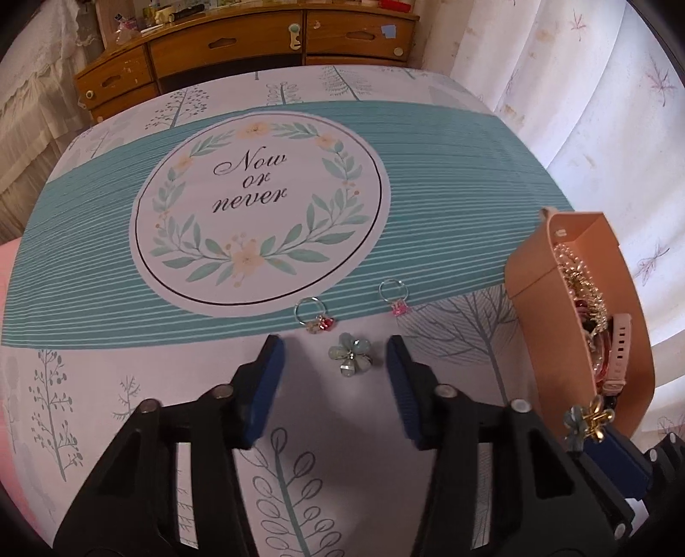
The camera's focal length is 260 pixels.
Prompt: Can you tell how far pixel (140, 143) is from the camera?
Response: 200 millimeters

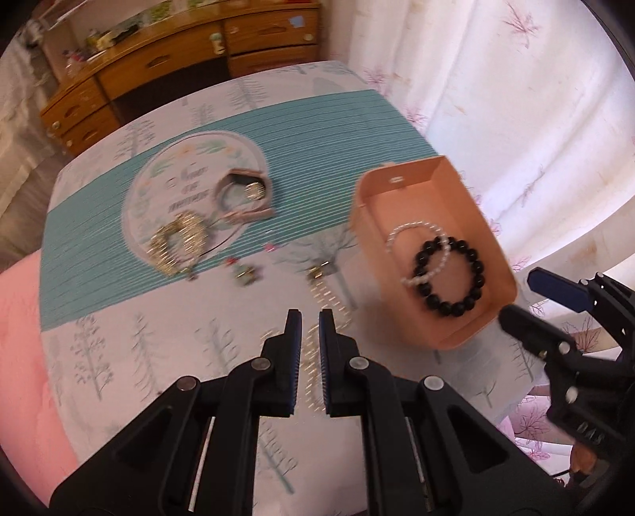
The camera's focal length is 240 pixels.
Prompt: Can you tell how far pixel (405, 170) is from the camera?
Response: 235 millimeters

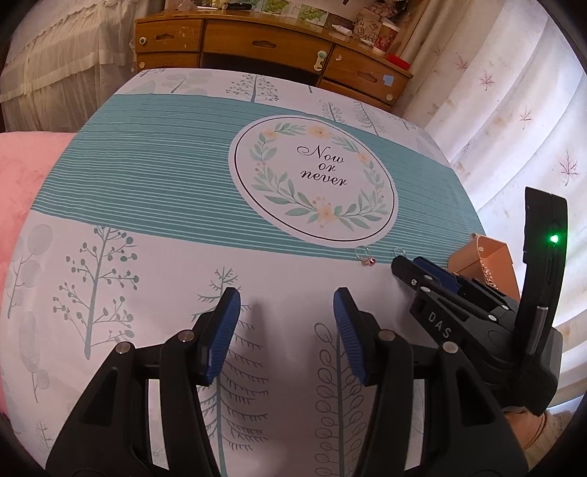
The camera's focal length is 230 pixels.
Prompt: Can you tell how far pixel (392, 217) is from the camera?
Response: 230 millimeters

